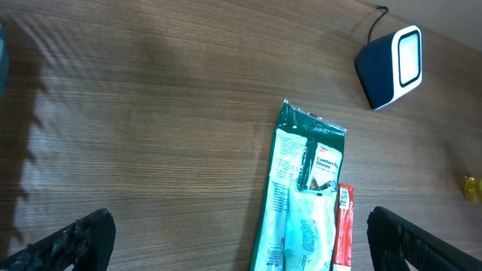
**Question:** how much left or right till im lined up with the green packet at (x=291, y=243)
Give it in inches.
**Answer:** Right: 2.5 inches

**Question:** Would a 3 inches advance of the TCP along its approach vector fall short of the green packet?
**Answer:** Yes

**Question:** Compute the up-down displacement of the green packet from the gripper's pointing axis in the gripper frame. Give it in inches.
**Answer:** Down: 7.6 inches

